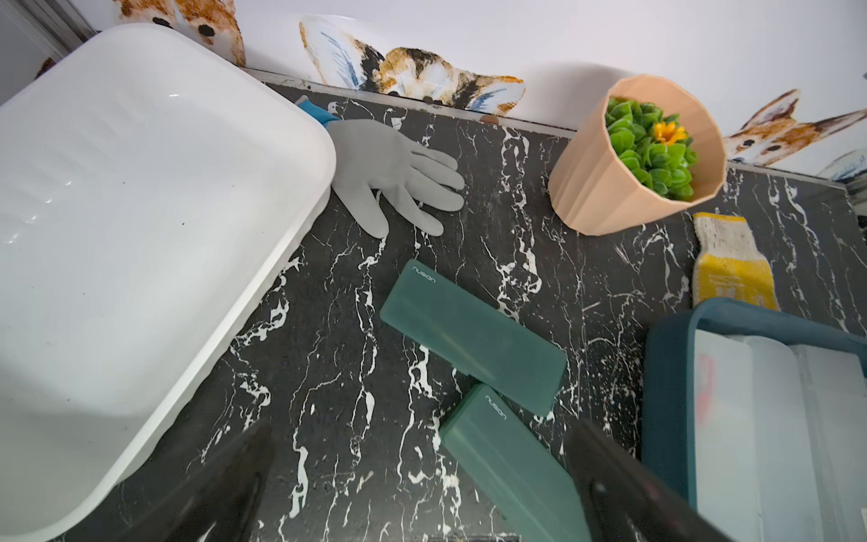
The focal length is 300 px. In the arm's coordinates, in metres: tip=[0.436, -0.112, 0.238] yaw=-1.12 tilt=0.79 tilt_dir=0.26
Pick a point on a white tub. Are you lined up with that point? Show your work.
White tub: at (117, 187)
Where the gripper would land if lowered straight down: (380, 388)
Offset right in the image ≈ -0.272 m
Offset up in the image ≈ 0.180 m
Image right, in the arm's axes = (cos(yaw), sin(yaw)) = (cos(-1.12), sin(-1.12)) = (0.436, -0.900)
Image up, in the arm's axes = (-sin(yaw), cos(yaw)) = (0.900, 0.436)
Move = offset right × image right + offset up × image up = -0.272 × (0.436, -0.900) + 0.180 × (0.900, 0.436) = (0.043, 0.323) m
Goal = tip + move = (0.436, -0.112) + (0.043, 0.323) = (0.479, 0.211) m
Distance to move = √(0.043² + 0.323²) = 0.326 m
Lined up (within 0.02 m)? 0.326 ≥ 0.02, so no
